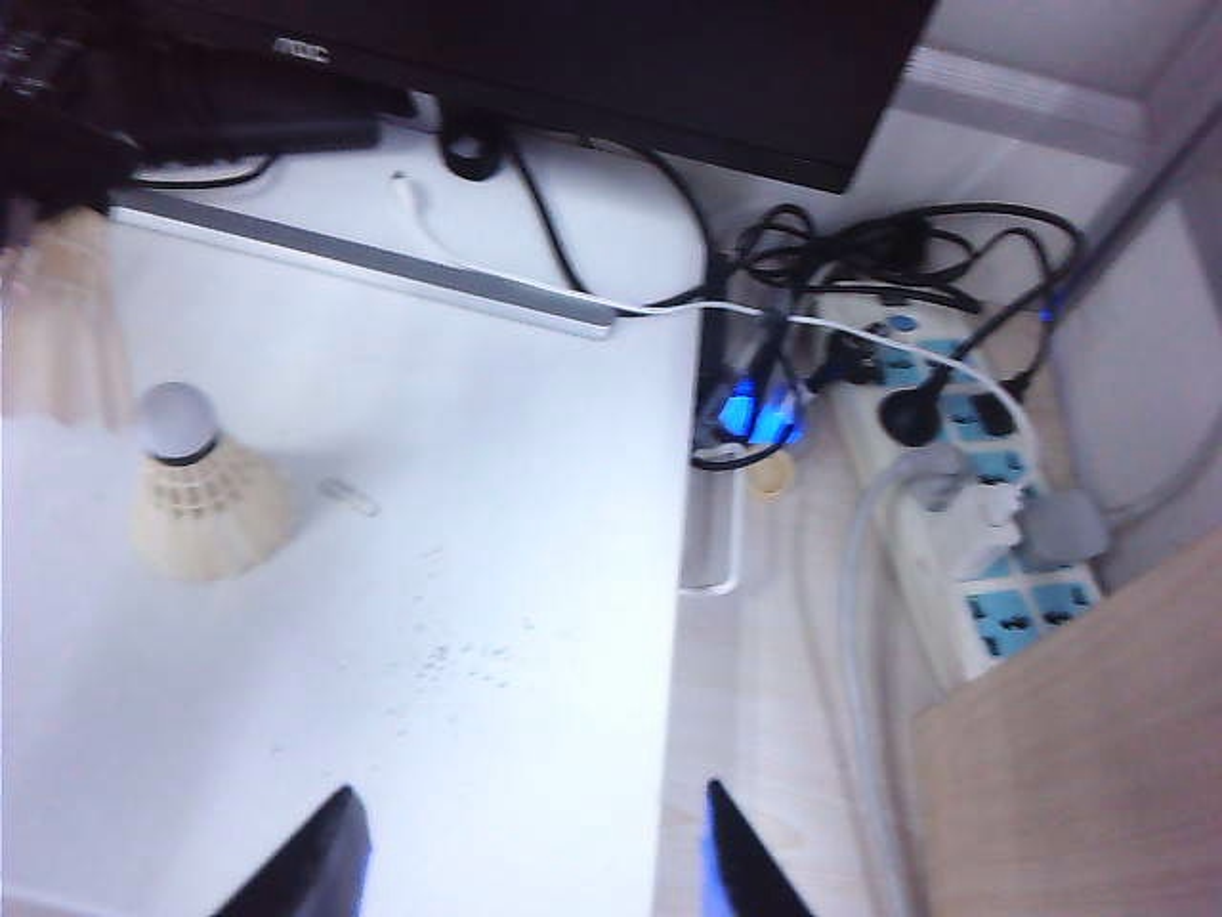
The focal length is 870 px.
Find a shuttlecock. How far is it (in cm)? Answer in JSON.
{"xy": [214, 511], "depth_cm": 33.6}
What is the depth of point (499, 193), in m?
0.515
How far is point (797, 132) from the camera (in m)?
0.411
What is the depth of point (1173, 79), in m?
0.492
